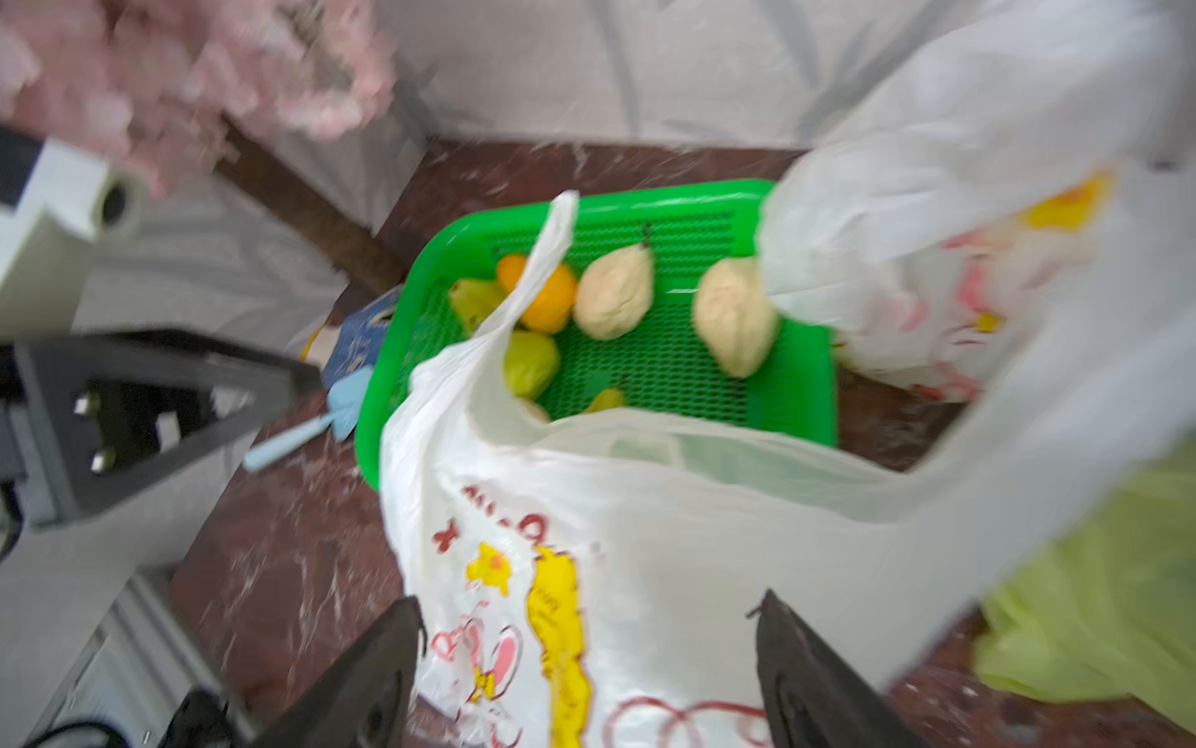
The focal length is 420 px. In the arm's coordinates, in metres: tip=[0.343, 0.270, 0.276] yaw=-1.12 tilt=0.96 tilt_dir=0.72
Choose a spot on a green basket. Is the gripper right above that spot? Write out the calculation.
Green basket: at (658, 362)
Spot straight below the gripper: (710, 600)
Offset right in the picture ~ -0.025 m
Offset up in the picture ~ 0.190 m
Picture right, in the arm's axes = (cos(yaw), sin(yaw)) = (cos(-1.12), sin(-1.12)) = (0.436, -0.900)
Picture up, in the arm's axes = (-sin(yaw), cos(yaw)) = (0.900, 0.436)
Move = offset right * picture right + offset up * picture up = -0.025 * (0.436, -0.900) + 0.190 * (0.900, 0.436) = (0.160, 0.105) m
Target = tip + move = (0.343, 0.270) + (0.160, 0.105) = (0.503, 0.375) m
Distance to move = sqrt(0.160**2 + 0.105**2) = 0.191 m
Lined up (within 0.02 m)? 0.191 >= 0.02, so no
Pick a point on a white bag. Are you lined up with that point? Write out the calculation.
White bag: at (529, 546)
Spot straight below the gripper: (710, 600)
Offset right in the picture ~ -0.062 m
Offset up in the picture ~ 0.022 m
Picture right, in the arm's axes = (cos(yaw), sin(yaw)) = (cos(-1.12), sin(-1.12)) = (0.436, -0.900)
Picture up, in the arm's axes = (-sin(yaw), cos(yaw)) = (0.900, 0.436)
Move = offset right * picture right + offset up * picture up = -0.062 * (0.436, -0.900) + 0.022 * (0.900, 0.436) = (-0.007, 0.065) m
Target = tip + move = (0.343, 0.270) + (-0.007, 0.065) = (0.336, 0.335) m
Distance to move = sqrt((-0.007)**2 + 0.065**2) = 0.065 m
Lined up (within 0.02 m)? 0.065 >= 0.02, so no
